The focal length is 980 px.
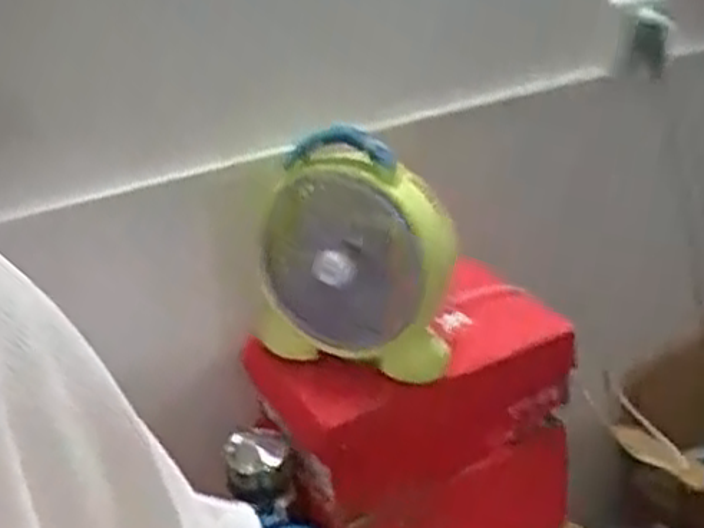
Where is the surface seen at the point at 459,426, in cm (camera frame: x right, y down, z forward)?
(11.6, 17.5, 104.8)

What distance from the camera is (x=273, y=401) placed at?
112.8 cm

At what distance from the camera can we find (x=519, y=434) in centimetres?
114.1

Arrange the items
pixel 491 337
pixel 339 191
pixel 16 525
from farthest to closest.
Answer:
1. pixel 491 337
2. pixel 339 191
3. pixel 16 525

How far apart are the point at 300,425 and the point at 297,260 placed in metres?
0.20

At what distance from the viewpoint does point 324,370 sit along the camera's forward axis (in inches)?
43.65

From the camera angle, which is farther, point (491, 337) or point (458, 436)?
point (491, 337)

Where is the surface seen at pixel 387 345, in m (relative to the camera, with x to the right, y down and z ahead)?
(0.040, 0.090, 1.089)

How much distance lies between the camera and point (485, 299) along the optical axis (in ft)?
3.90

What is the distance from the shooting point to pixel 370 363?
108.7cm

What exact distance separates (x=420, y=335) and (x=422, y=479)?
0.16m

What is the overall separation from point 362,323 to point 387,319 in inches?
1.32

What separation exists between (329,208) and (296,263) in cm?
8.0

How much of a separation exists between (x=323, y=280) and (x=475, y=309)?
0.23m

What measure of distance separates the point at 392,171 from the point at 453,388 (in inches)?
9.47

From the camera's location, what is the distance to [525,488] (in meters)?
1.14

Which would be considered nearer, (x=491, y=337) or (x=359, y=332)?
(x=359, y=332)

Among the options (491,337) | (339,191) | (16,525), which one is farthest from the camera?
(491,337)

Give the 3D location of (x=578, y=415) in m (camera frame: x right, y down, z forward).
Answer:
(0.341, 0.227, 1.464)

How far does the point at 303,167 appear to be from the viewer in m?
1.07

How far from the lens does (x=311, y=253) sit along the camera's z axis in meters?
1.07

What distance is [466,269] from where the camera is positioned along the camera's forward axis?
1.23 metres

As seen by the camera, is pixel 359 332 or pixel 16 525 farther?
pixel 359 332
